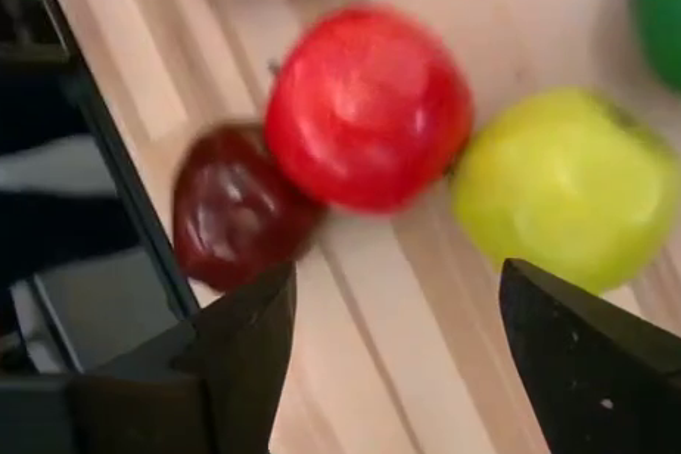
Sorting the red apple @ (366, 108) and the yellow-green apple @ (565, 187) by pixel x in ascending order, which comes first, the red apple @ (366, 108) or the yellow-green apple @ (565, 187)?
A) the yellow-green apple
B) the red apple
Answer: B
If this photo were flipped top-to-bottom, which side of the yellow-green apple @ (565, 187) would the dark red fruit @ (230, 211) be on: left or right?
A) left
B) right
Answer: A
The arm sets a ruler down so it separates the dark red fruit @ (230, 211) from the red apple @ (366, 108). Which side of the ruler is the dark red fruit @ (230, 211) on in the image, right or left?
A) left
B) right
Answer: A
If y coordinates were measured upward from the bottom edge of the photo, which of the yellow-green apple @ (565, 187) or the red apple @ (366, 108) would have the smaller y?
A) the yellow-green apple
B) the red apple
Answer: A
